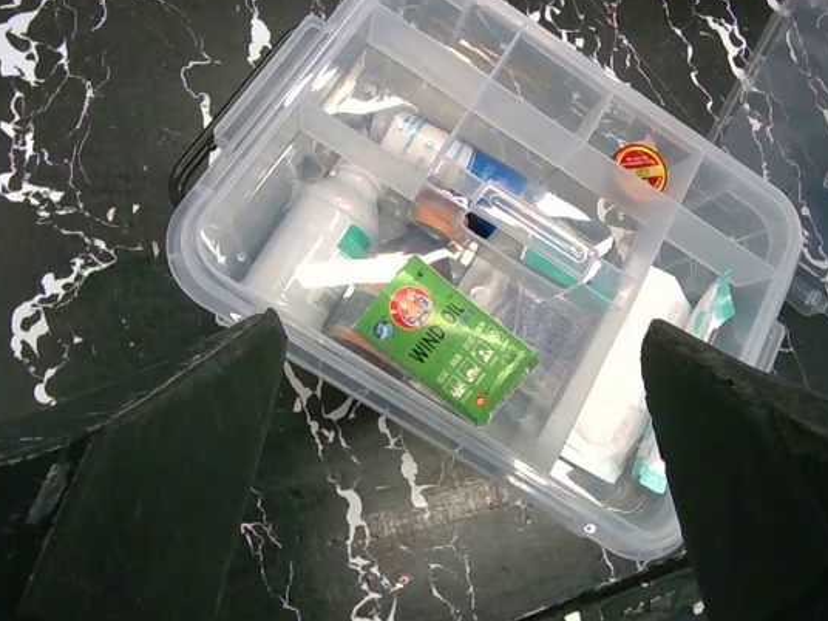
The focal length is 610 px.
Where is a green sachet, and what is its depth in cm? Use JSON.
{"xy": [447, 337], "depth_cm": 20.9}
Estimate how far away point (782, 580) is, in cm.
8.2
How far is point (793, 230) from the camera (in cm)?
25.3
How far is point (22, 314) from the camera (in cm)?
28.9
